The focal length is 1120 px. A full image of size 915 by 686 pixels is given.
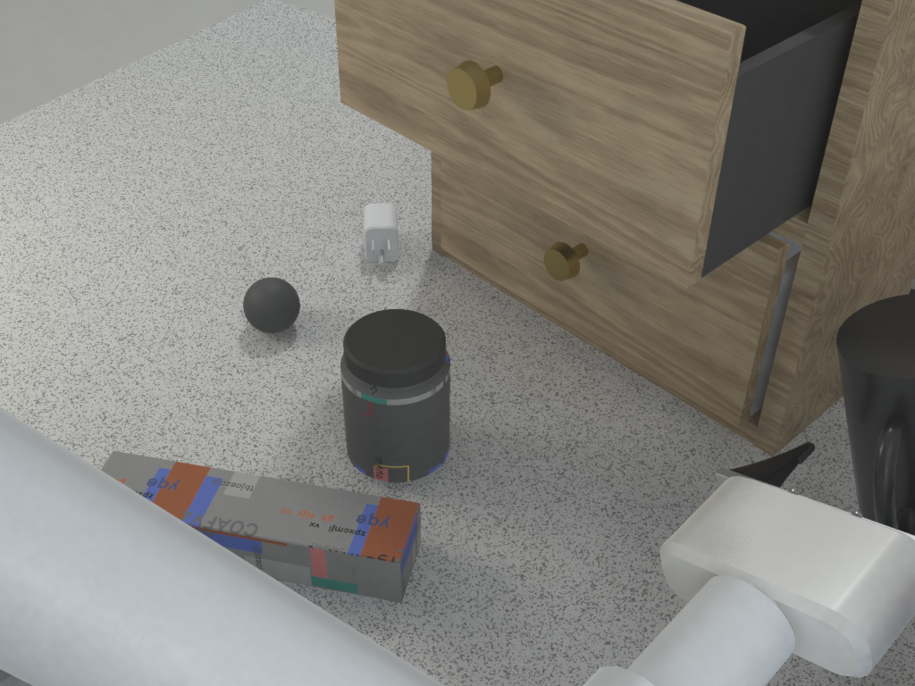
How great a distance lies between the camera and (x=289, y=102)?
3.778 feet

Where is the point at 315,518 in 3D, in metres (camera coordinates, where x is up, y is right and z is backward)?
(-0.104, -0.084, -0.663)

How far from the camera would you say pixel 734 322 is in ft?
2.347

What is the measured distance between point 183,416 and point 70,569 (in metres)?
0.475

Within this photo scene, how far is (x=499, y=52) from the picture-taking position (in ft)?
2.054

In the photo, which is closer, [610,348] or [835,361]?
[835,361]

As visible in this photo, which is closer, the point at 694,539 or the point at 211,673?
the point at 211,673

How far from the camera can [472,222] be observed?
87.1 centimetres

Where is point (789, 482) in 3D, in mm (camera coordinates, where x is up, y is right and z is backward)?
(-93, 220, -741)

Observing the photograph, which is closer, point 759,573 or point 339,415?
point 759,573

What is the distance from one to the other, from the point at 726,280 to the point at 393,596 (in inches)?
11.16

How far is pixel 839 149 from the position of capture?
61.7 centimetres

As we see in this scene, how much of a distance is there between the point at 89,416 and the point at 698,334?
1.389 feet

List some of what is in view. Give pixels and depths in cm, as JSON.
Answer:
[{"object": "box", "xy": [287, 523], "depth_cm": 66.0}, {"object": "charger", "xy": [381, 233], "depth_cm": 91.2}]

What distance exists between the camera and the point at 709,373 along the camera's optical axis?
2.469ft

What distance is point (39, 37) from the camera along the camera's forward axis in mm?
2778

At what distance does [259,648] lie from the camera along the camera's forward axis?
349 mm

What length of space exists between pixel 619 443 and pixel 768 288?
0.155 metres
